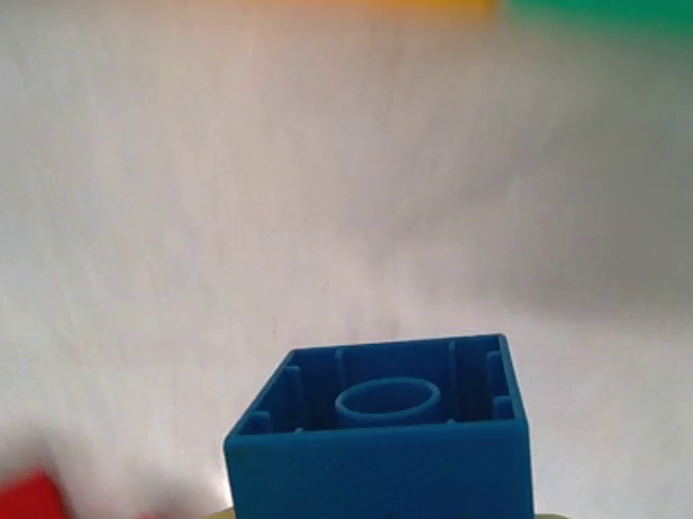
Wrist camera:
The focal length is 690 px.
the blue brick at (388, 516) observed depth (centimeters)	6.4
pixel (65, 71) depth value (centimeters)	19.4
pixel (511, 439) depth (centimeters)	6.1
pixel (325, 444) depth (from camera) (centimeters)	6.5
Euclidean the blue brick at (388, 516)–pixel (511, 439) (centimeters)	1.4
